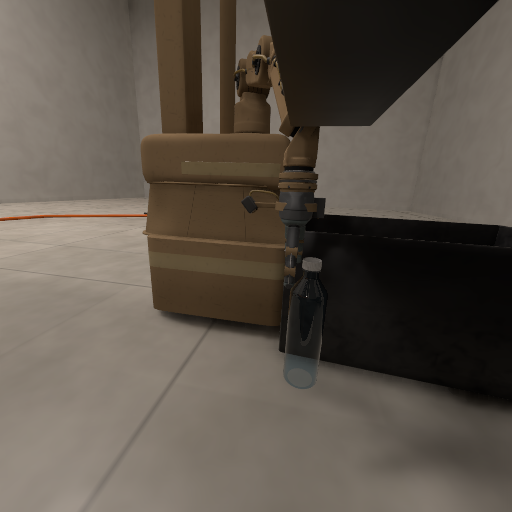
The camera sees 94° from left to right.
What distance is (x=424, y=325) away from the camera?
1.534 feet

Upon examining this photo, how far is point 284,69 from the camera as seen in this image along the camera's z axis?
0.535 ft

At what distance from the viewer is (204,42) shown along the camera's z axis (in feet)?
18.545

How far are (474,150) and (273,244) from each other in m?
4.878

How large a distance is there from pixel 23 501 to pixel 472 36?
6783mm

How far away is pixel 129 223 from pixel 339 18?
2574 millimetres

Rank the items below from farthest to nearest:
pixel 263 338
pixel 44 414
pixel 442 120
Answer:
pixel 442 120 > pixel 263 338 > pixel 44 414

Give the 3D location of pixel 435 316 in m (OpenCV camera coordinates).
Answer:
(0.349, 0.118, 0.458)

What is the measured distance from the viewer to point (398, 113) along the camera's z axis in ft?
17.327

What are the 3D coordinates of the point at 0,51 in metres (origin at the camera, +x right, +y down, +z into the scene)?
(-3.809, -3.049, 3.514)

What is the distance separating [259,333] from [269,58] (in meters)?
0.600

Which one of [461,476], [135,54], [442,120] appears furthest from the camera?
[135,54]

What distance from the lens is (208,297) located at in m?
0.659

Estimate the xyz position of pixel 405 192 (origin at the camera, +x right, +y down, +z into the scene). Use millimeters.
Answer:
(3591, -1525, 5662)

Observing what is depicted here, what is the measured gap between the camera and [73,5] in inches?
176.74

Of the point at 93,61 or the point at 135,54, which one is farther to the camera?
the point at 135,54

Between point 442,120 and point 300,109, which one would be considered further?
point 442,120

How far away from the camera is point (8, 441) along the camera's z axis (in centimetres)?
35.4

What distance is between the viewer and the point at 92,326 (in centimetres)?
64.5

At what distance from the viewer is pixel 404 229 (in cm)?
80.5

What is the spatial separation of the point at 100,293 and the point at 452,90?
6467 mm

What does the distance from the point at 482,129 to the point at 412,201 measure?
2.189m

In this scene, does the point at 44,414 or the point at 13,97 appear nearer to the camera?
the point at 44,414
